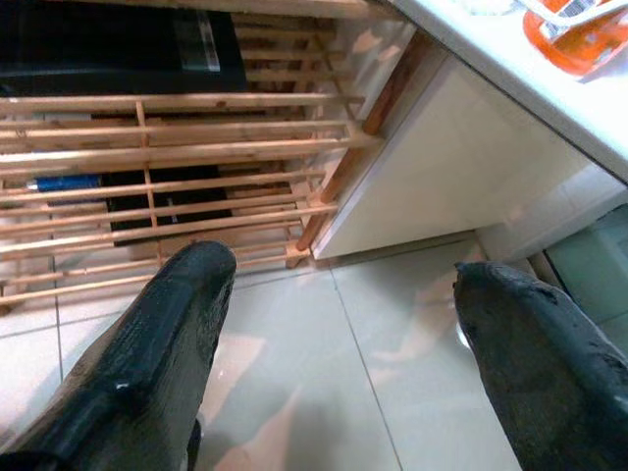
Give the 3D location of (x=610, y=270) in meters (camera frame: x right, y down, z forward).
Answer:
(0.747, 0.104, 0.979)

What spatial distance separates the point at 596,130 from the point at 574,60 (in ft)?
0.154

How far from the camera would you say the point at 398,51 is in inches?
16.98

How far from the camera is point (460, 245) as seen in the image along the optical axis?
41.20 inches

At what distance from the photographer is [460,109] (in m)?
0.457

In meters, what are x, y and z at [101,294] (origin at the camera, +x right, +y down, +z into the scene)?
(-0.413, 0.128, 0.756)

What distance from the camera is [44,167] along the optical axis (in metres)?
0.419

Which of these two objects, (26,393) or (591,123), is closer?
(591,123)

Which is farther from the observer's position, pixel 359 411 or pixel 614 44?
pixel 359 411

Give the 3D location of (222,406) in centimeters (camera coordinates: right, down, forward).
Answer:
(-17.7, 34.1, 74.9)

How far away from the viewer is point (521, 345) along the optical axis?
0.074 m

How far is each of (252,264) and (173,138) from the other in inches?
17.12

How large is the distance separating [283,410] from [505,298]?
0.783 meters

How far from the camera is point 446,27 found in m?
0.261

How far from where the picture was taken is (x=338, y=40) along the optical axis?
0.537 m

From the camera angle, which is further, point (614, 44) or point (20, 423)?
point (20, 423)

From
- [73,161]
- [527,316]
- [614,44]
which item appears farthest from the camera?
[73,161]

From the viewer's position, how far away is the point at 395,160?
0.557 metres

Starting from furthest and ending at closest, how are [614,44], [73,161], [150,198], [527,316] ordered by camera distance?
[150,198], [73,161], [614,44], [527,316]

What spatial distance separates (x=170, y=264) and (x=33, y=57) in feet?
1.375

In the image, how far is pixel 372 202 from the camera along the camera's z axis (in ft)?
2.249

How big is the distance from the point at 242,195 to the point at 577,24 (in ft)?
2.204

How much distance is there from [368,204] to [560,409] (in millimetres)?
627
